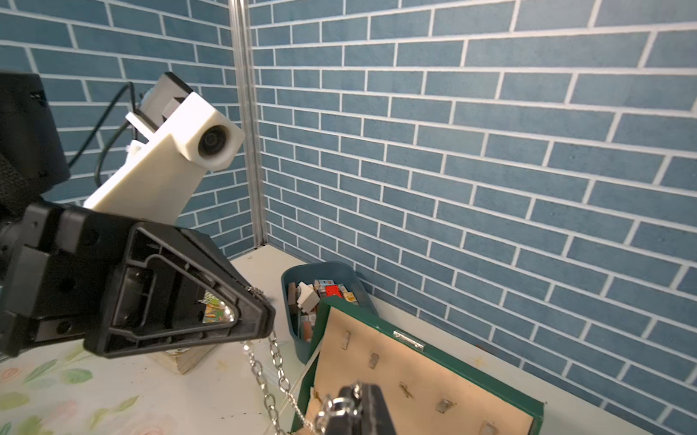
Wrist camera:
**Question:** Which one is less deep in the scene, the point at (259, 328) or the point at (359, 395)?
**Answer:** The point at (359, 395), I think.

**Question:** Compute the norm of the vector from the point at (259, 328) to the point at (359, 395).
**Answer:** I get 79 millimetres.

**Question:** Is it more than 1000 millimetres from the camera to the point at (487, 339)?
**Answer:** No

**Question:** What's the z-distance of the point at (167, 316) from the camera?
**Answer:** Its depth is about 159 millimetres.

**Question:** From this vantage point, how far off is the point at (683, 30)?
**Answer:** Roughly 326 millimetres from the viewpoint.

**Question:** Does the point at (149, 156) sit beyond the 300 millimetres mark from the camera?
**Answer:** No

**Question:** How far does the camera sit from the point at (560, 298)?
**Answer:** Somewhere near 467 millimetres.

